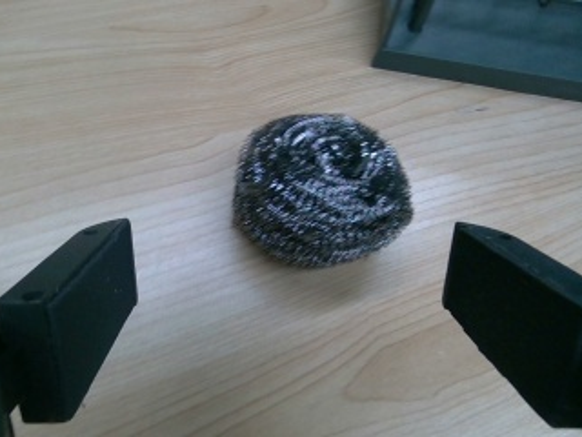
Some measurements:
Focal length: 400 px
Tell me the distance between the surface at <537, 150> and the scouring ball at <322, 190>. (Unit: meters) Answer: 0.155 m
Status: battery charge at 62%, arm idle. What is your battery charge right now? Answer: My battery charge is at 62%.
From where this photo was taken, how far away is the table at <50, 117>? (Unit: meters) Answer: 0.184 m
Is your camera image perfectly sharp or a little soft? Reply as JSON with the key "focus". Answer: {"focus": "a little soft"}
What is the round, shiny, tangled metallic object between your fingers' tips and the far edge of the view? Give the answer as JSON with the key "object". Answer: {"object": "metal scouring ball"}
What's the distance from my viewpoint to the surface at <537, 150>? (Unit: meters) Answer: 0.231 m
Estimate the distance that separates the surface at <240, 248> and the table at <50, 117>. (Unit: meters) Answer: 0.117 m
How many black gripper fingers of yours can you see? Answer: Two fingers
